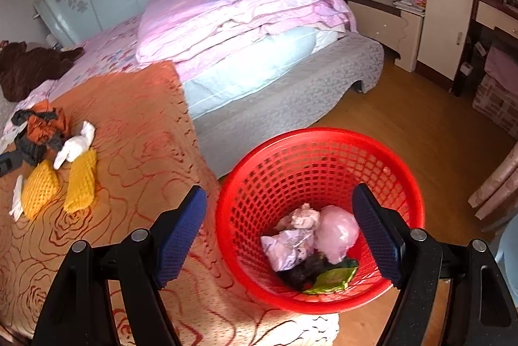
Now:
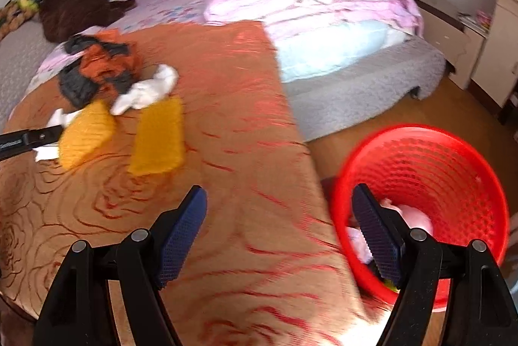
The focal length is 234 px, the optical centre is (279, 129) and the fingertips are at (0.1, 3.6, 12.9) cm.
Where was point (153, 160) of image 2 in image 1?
[77, 200]
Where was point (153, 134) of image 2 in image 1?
[77, 180]
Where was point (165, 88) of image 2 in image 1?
[87, 141]
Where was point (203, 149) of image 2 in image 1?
[110, 187]
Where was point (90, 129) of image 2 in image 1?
[42, 183]
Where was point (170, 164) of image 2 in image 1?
[88, 201]
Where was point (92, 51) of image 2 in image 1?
[32, 120]
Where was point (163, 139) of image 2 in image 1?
[82, 184]
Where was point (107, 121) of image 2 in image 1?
[51, 175]
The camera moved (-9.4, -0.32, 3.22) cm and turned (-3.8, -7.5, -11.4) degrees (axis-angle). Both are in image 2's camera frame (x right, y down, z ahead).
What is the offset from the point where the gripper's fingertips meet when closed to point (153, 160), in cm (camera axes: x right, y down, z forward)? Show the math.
In image 1: (77, 200)
Lens distortion: too large to triangulate
Depth by eye ≈ 15.9 cm
Right of the camera ≈ -9.6 cm
Down from the camera ≈ 2.3 cm
Offset = (right, down, depth) − fingertips = (-9.6, 2.3, 15.9) − (0.1, 3.6, 12.9) = (-9.7, -1.3, 3.0) cm
Between the fingers? no
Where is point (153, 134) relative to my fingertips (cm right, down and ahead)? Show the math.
In image 1: (77, 180)
Lens distortion: too large to triangulate
Depth by eye ≈ 17.2 cm
Right of the camera ≈ -10.4 cm
Down from the camera ≈ 0.4 cm
Offset = (right, down, depth) − fingertips = (-10.4, 0.4, 17.2) − (0.1, 3.6, 12.9) = (-10.5, -3.2, 4.3) cm
Between the fingers? no
